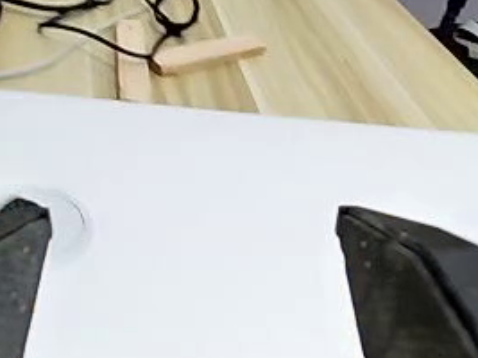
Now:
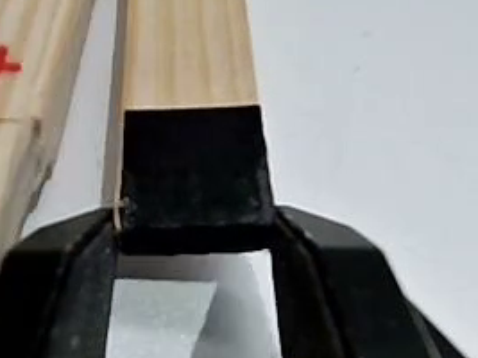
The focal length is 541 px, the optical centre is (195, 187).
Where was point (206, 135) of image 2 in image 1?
out of view
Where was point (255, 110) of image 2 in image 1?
out of view
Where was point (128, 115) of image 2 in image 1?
out of view
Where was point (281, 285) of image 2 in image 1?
out of view
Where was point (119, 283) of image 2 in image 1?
out of view
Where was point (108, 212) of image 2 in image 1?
out of view
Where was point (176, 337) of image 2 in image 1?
out of view
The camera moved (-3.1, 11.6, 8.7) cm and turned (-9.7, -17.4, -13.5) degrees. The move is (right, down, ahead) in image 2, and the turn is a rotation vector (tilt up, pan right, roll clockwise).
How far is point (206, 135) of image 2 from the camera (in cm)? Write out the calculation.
Match in image 1: out of view, so can't triangulate
Depth by eye ≈ 11.0 cm
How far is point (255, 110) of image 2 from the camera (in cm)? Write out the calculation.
Match in image 1: out of view, so can't triangulate
Depth by eye ≈ 11.3 cm
